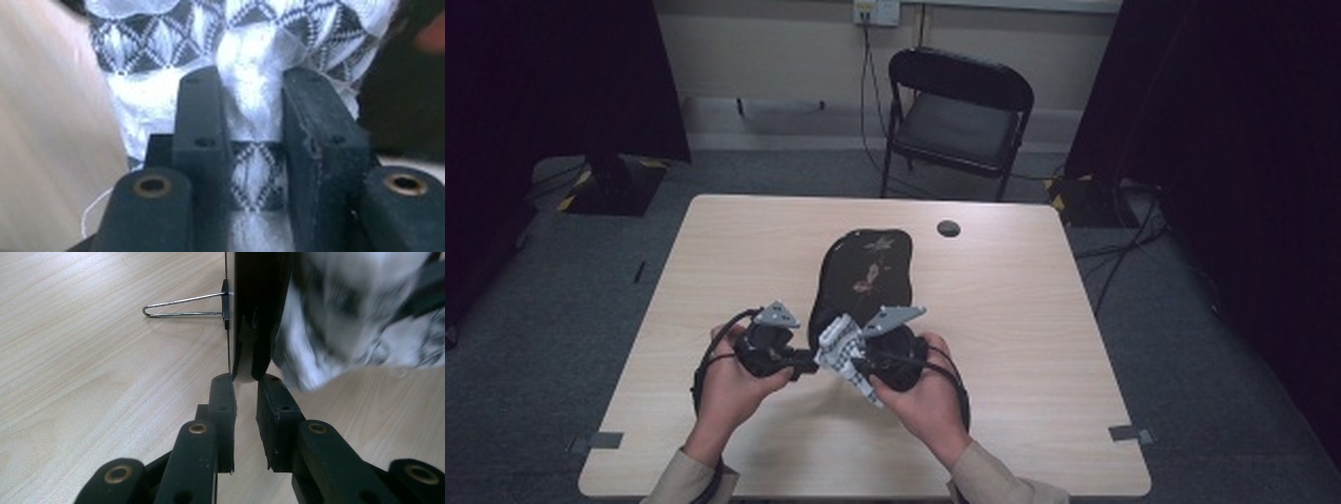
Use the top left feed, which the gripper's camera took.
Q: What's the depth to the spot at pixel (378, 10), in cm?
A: It's roughly 9.6 cm from the lens.
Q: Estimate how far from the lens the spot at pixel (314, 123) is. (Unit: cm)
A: Its depth is about 7.8 cm.
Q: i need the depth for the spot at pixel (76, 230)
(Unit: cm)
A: It's about 19.6 cm away.
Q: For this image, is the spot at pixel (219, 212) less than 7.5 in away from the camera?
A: Yes
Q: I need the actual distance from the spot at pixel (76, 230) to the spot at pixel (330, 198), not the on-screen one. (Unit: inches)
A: ~5.7 in
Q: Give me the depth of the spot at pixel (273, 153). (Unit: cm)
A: 9.2 cm, roughly.
